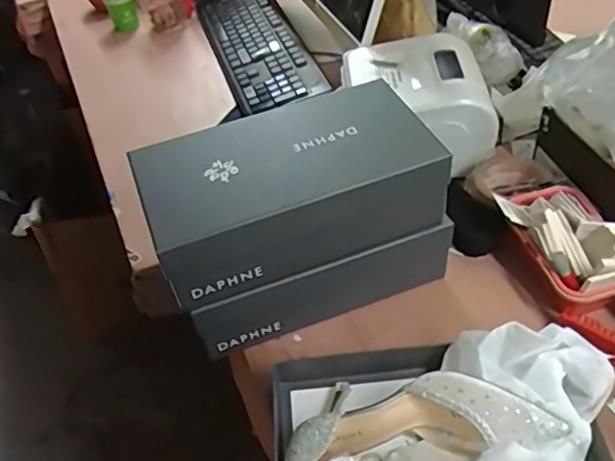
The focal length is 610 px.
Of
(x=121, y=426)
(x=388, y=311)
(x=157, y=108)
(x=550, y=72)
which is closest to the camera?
(x=388, y=311)

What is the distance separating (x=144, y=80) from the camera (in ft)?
3.957

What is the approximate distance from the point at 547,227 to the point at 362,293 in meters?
0.217

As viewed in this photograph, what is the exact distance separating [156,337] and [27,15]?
30.49 inches

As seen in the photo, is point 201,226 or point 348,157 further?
point 348,157

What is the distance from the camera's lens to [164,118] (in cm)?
123.5

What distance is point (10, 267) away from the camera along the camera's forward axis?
169.6cm

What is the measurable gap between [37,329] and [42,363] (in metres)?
0.095

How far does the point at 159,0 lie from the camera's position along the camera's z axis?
1157mm

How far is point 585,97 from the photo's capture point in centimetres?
60.5

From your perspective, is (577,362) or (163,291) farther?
(163,291)

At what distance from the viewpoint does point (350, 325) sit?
0.724 meters

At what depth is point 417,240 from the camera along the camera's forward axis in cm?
66.9

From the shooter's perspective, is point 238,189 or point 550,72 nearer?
point 238,189

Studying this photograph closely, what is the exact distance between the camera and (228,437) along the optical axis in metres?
1.258

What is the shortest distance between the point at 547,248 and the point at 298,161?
0.954 feet

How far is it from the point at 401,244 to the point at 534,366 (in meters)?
0.186

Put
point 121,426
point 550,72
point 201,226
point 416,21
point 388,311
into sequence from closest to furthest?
point 201,226, point 388,311, point 550,72, point 416,21, point 121,426

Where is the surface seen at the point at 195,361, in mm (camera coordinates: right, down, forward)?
(-274, 320, 1485)

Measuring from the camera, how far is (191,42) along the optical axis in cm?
117.5

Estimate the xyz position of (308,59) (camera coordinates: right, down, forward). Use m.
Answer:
(0.003, -0.294, 1.051)

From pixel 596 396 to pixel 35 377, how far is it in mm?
1322

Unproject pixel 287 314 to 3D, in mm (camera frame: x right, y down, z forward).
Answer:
(-22, 94, 673)
